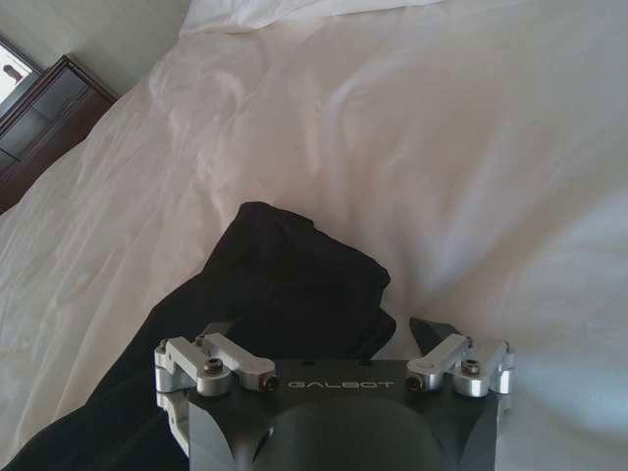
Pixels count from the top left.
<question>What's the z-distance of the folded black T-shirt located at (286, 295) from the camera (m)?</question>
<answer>About 0.245 m</answer>
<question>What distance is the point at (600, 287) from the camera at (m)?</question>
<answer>About 0.150 m</answer>
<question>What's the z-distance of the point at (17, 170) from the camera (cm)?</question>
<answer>About 256.9 cm</answer>
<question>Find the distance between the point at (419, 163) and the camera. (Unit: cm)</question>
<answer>About 24.9 cm</answer>
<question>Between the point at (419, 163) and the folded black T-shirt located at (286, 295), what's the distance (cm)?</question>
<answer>About 12.1 cm</answer>
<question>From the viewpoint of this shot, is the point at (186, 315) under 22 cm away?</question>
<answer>No</answer>
